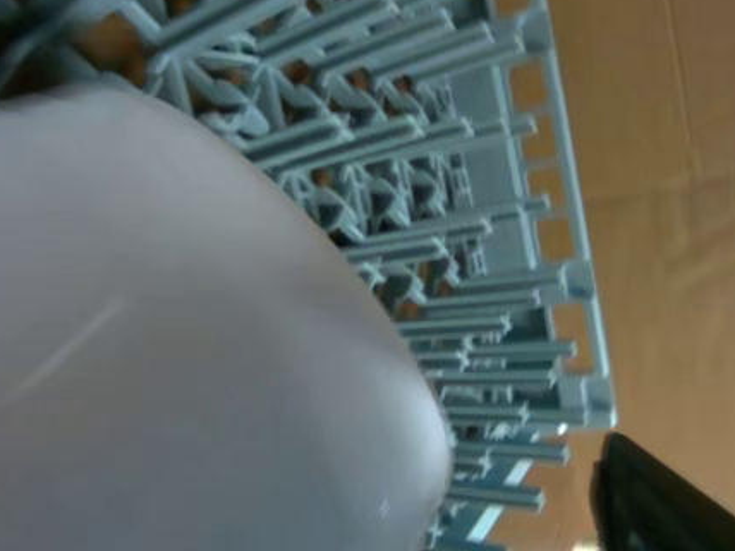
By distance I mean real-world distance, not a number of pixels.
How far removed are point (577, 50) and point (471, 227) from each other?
26.5 centimetres

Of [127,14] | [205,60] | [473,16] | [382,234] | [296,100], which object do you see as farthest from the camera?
[473,16]

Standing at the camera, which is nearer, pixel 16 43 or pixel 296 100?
pixel 16 43

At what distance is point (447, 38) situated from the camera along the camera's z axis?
1.082ft

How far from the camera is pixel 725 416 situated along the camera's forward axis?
1.732 feet

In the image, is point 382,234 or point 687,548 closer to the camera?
point 687,548

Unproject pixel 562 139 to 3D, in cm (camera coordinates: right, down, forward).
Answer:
(14.3, -9.9, 39.8)

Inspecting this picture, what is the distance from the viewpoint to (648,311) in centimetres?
54.5

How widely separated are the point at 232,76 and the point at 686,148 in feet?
1.370

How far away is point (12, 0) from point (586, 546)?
74.1 centimetres

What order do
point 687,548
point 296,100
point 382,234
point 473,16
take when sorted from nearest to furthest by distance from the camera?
1. point 687,548
2. point 296,100
3. point 382,234
4. point 473,16

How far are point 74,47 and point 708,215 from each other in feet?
1.666

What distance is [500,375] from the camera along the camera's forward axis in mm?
388

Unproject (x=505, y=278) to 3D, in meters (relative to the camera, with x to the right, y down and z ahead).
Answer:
(0.109, 0.003, 0.430)

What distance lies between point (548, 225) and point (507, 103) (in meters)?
0.099

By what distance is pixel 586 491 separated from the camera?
2.164ft

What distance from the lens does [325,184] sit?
313 millimetres

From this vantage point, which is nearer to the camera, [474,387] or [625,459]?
[625,459]

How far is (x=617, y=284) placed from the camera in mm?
555

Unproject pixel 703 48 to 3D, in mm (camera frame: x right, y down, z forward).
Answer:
(292, -198, 461)

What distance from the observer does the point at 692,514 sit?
2.47 inches

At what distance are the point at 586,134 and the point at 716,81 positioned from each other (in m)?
0.119

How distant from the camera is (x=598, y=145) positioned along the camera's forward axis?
1.741 feet
